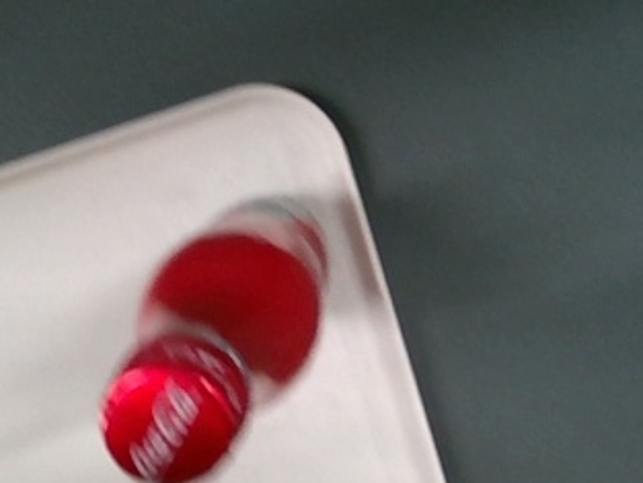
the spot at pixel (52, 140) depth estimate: 32 cm
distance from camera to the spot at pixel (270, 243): 25 cm
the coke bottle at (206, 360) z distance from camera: 19 cm
